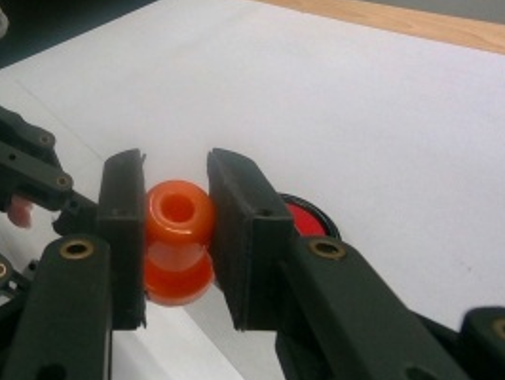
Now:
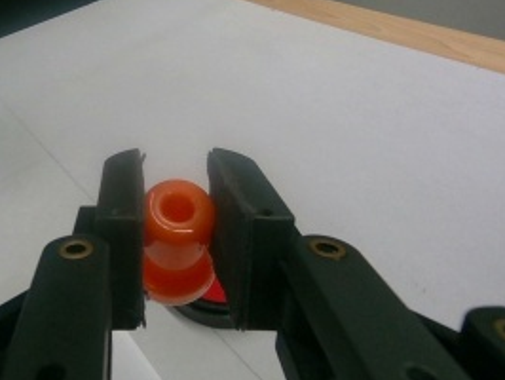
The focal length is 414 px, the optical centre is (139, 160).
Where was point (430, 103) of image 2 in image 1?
[466, 95]
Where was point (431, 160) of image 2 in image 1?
[471, 149]
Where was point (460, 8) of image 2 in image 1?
[494, 2]
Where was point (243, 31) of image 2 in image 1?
[274, 34]
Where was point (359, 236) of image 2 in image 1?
[402, 222]
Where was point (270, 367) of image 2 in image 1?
hidden
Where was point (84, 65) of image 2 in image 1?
[122, 74]
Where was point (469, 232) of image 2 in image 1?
out of view
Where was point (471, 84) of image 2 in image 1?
out of view
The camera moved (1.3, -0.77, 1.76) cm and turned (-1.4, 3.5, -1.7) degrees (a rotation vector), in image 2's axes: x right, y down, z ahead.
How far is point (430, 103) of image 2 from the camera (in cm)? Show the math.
In image 1: (466, 95)
Lens distortion: small
Without the rotation = (466, 95) rotated by (1.4, -3.5, 1.7) degrees = (430, 97)
Disparity in y = 97 - 103 = -6 px, too small to triangulate
Depth by eye: about 29.2 cm
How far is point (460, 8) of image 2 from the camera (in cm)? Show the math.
In image 1: (494, 2)
Lens distortion: small
Without the rotation = (494, 2) rotated by (1.4, -3.5, 1.7) degrees = (460, 8)
Disparity in x = 460 - 460 = 0 px, too small to triangulate
Depth by eye: about 126.4 cm
